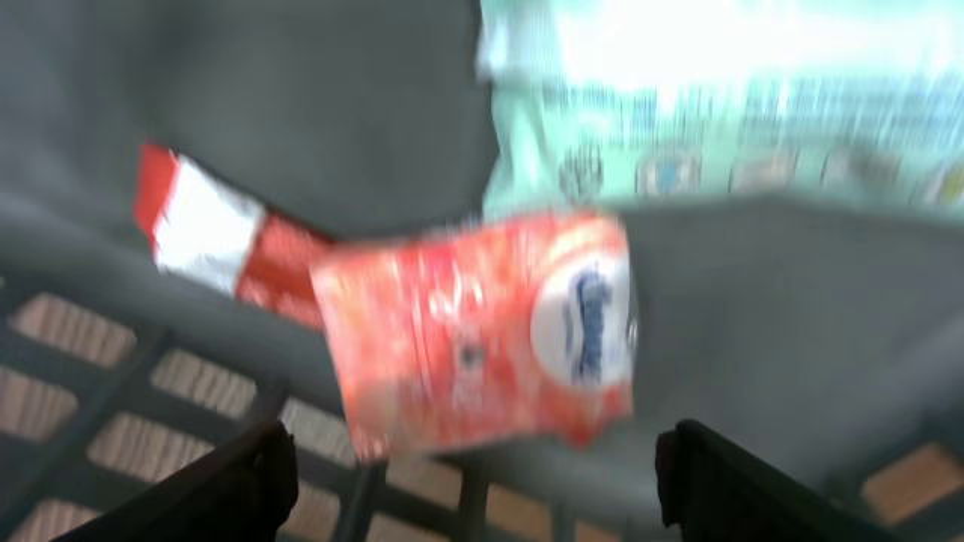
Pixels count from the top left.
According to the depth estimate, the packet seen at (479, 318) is 114mm from the camera.
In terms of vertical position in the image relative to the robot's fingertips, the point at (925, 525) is further down.
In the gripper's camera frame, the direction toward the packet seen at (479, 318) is up.
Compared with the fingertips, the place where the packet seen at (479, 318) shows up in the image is higher.
